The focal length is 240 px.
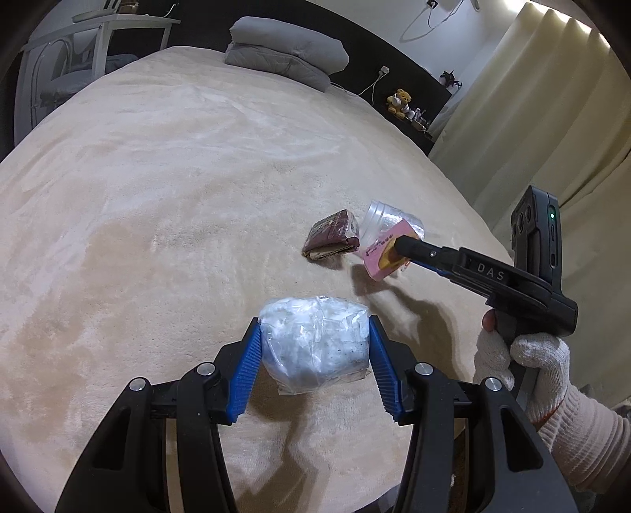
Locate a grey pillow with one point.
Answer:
(288,51)

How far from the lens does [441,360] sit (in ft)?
0.80

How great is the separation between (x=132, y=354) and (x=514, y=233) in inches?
13.27

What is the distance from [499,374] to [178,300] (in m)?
0.23

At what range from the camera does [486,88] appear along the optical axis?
1.22 meters

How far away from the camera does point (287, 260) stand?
0.23 meters

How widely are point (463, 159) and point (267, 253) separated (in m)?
1.96

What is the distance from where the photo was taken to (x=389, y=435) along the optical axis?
175 mm

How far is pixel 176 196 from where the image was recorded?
0.685 ft

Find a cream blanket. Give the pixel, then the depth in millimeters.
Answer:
(158,165), 222 millimeters

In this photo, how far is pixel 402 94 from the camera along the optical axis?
5.278 feet

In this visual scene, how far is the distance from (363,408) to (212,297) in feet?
0.49

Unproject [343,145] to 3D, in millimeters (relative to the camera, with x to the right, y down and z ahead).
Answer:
(59, -264, 497)

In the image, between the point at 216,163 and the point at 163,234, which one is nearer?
the point at 163,234

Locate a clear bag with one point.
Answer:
(315, 339)

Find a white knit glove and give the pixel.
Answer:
(529, 354)

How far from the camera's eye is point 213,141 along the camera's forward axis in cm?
30.0

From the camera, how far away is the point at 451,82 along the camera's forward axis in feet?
5.24

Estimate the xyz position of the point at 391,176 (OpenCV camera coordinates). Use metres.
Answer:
(0.176, -0.207, 0.533)

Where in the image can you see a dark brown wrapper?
(333,237)

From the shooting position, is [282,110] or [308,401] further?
[282,110]

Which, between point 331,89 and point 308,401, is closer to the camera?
point 308,401
